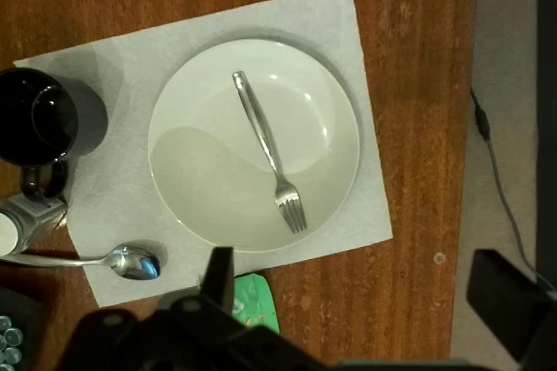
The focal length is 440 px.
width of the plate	0.222 meters
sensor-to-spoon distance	0.475 meters
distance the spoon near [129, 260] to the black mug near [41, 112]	0.176 meters
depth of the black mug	0.448 meters
